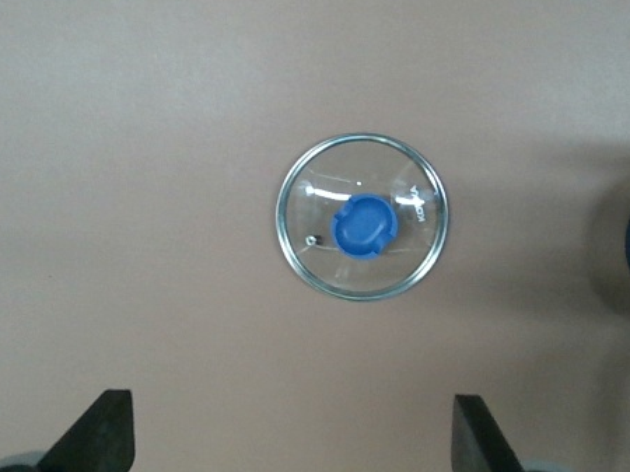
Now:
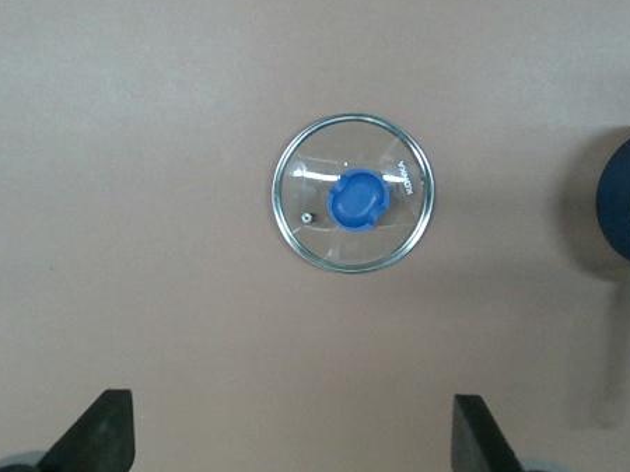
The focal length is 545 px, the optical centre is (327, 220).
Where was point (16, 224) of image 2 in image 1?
[16, 230]
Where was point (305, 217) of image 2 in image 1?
[310, 240]
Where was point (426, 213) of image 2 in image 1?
[438, 242]
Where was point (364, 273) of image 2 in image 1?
[370, 301]
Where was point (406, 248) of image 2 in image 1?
[416, 277]
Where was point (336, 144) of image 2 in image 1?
[347, 164]
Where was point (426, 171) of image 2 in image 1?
[440, 198]
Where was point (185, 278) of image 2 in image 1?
[183, 294]
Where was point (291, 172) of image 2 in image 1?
[299, 191]
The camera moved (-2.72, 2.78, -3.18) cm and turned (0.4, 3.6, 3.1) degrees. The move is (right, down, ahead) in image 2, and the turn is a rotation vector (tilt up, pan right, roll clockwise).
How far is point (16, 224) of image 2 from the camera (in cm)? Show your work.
Same point in image 1: (16, 230)
Lens distortion: small
With the camera's turn undone = (16, 230) rotated by (-0.4, -3.6, -3.1) degrees = (-30, 253)
Disparity in x = -30 - 16 = -46 px
Pixels from centre = -30 - 327 = -357 px
Depth = (focal length × move right - pixels from centre × move ahead) / disparity = (545 × (-2.72) - (-357) × (-3.18)) / (-46) = (-1482.4 - 1135.26) / (-46) = -2617.66 / (-46) = 56.9 cm
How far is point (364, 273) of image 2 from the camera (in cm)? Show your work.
Same point in image 1: (370, 301)
Lens distortion: small
With the camera's turn undone = (370, 301) rotated by (-0.4, -3.6, -3.1) degrees = (340, 303)
Disparity in y = 303 - 273 = 30 px
Pixels from centre = 303 - 220 = 83 px
Depth = (focal length × move down - pixels from centre × move ahead) / disparity = (545 × 2.78 - 83 × (-3.18)) / 30 = (1515.1 - (-263.94)) / 30 = 1779.04 / 30 = 59.3 cm
